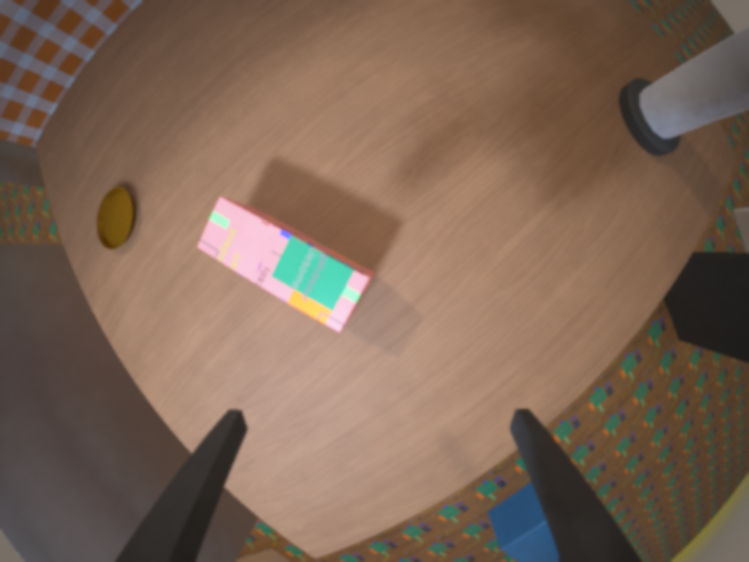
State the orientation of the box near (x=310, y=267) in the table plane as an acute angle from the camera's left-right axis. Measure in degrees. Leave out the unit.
29
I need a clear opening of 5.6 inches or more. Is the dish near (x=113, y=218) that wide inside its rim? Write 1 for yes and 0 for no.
0
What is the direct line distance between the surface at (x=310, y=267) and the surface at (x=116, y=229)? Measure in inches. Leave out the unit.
10.2
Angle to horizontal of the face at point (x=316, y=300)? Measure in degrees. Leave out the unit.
0
